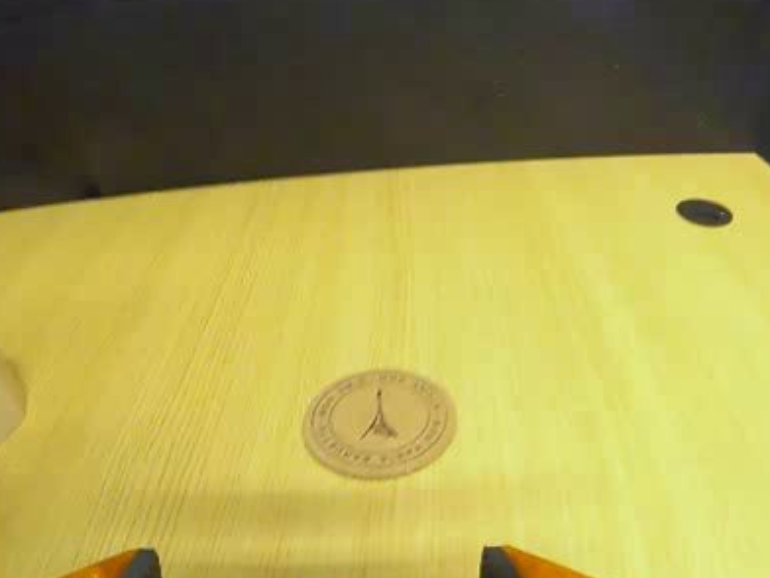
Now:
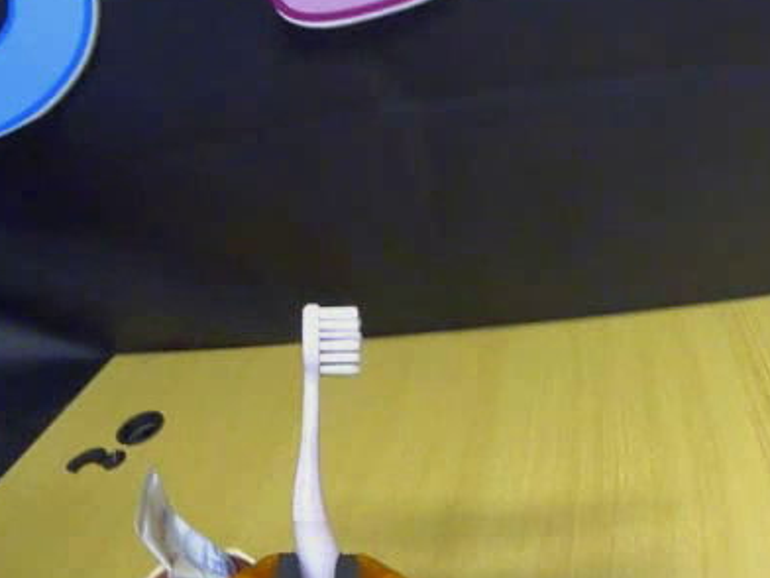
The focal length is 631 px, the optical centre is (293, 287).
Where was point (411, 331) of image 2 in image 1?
[132, 191]
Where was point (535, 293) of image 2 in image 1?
[218, 158]
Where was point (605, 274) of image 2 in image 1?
[273, 142]
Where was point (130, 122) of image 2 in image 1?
out of view
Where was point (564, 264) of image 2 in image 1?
[238, 132]
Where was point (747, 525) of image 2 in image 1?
[348, 308]
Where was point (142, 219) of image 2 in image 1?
out of view
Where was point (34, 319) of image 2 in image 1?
out of view
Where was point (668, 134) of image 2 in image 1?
[310, 29]
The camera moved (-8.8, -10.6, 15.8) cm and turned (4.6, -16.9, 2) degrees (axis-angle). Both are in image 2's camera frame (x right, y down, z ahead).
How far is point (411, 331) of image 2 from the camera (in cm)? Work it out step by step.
Match in image 1: (132, 191)
Lens distortion: too large to triangulate
Depth ≈ 55.7 cm
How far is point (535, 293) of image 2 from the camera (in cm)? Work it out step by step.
Match in image 1: (218, 158)
Lens distortion: too large to triangulate
Depth ≈ 48.8 cm
